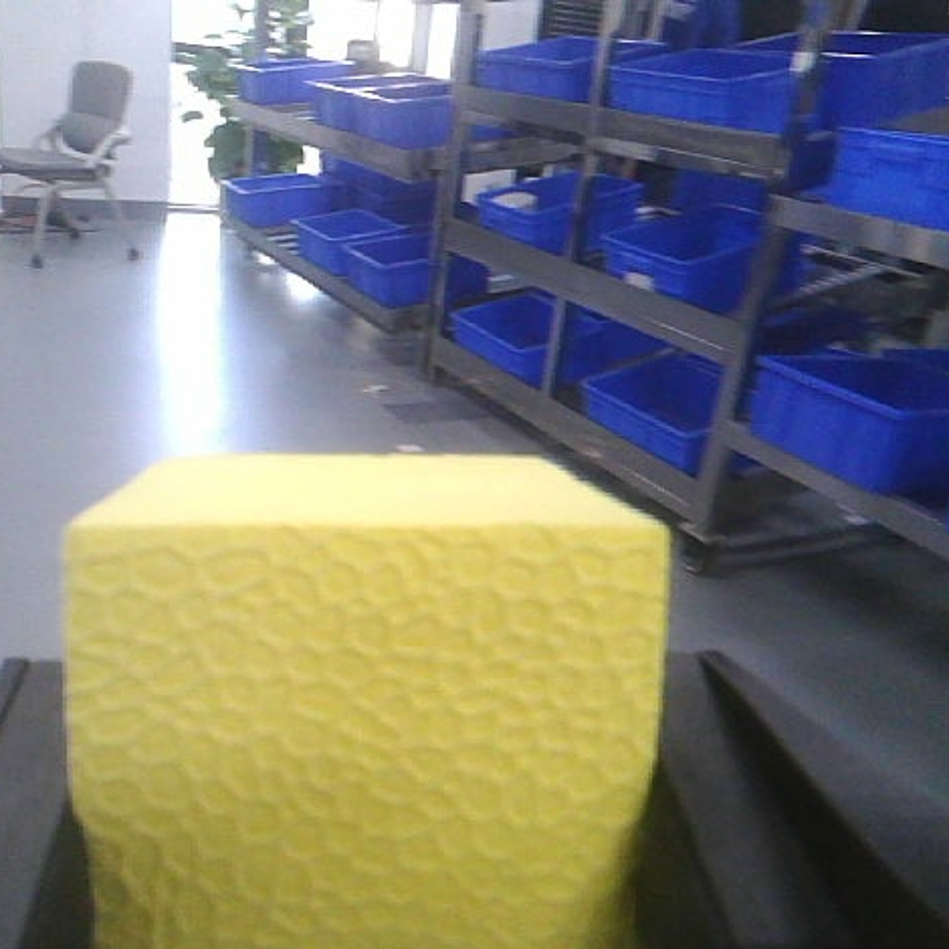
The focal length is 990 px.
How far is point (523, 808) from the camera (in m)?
0.086
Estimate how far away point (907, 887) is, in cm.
6.9
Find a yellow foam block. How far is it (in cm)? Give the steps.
Pixel: (364, 707)
Edge pixels: (67, 711), (661, 711)
Size in pixels = 661 - 67 = 594 px
Physical size ~ 5.1 cm
Distance from the camera = focal length * physical size / size in pixels = 990 * 5.1 / 594 = 8.5 cm
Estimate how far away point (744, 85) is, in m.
2.353
